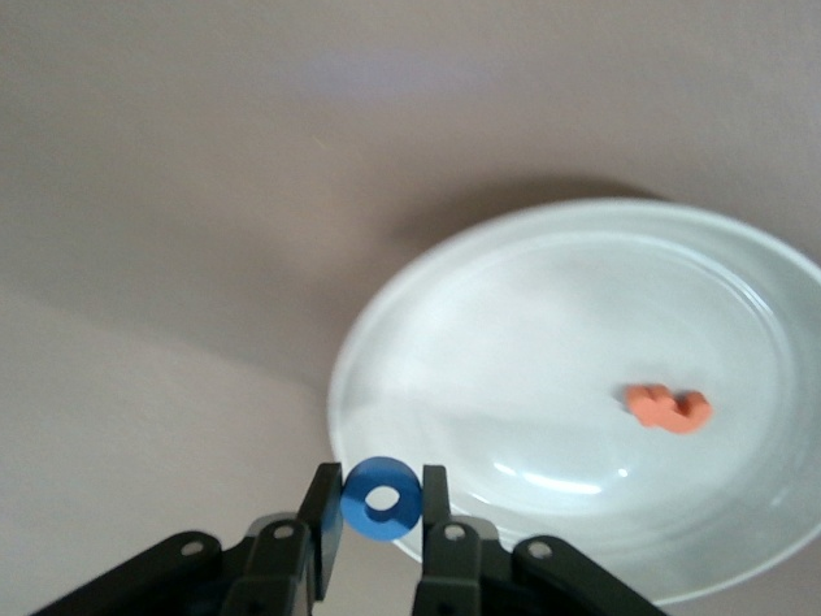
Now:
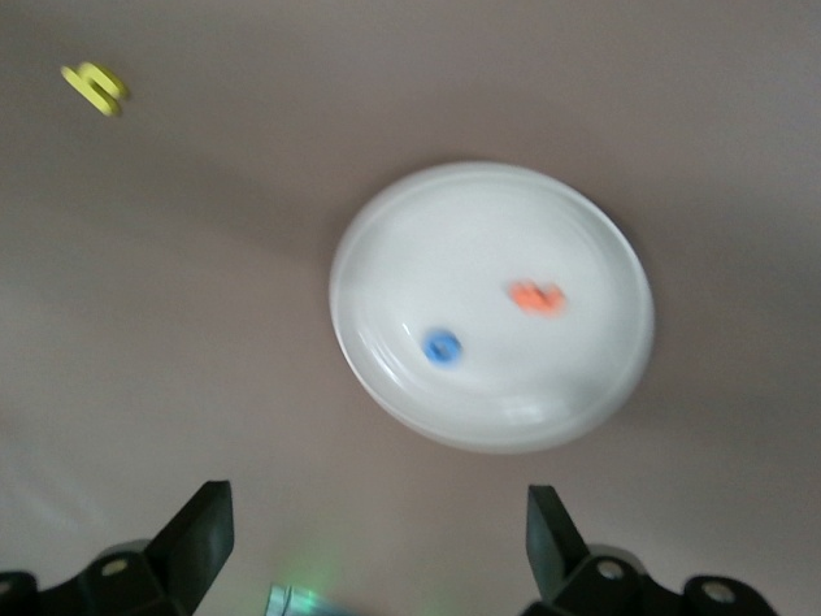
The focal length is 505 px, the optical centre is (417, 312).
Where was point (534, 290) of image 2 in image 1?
[665, 397]
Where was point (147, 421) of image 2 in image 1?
[21, 527]
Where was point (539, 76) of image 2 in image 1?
[760, 43]
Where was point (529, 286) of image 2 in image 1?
[657, 392]
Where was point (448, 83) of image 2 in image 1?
[585, 44]
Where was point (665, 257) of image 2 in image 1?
out of view
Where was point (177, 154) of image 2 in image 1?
[61, 132]
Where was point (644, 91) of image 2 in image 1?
out of view
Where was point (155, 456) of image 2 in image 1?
[35, 570]
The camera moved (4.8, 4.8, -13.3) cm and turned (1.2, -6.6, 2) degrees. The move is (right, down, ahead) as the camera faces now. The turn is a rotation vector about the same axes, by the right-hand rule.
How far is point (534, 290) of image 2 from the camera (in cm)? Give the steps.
Same point in image 1: (665, 397)
Lens distortion: small
With the camera's turn undone = (665, 397) rotated by (-1.2, 6.6, -2) degrees = (746, 404)
Disparity in x = 746 - 534 = 212 px
Pixels from centre = 746 - 417 = 329 px
Depth = (focal length · move right - pixels from centre · move ahead) / disparity = (505 · 4.8 - 329 · (-13.3)) / 212 = (2424 - (-4375.7)) / 212 = 6799.7 / 212 = 32.1 cm
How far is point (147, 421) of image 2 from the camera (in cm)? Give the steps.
Same point in image 1: (21, 527)
Lens distortion: small
With the camera's turn undone = (21, 527) rotated by (-1.2, 6.6, -2) degrees = (112, 534)
Disparity in y = 534 - 421 = 113 px
Pixels from centre = 534 - 312 = 222 px
Depth = (focal length · move down - pixels from centre · move ahead) / disparity = (505 · 4.8 - 222 · (-13.3)) / 113 = (2424 - (-2952.6)) / 113 = 5376.6 / 113 = 47.6 cm
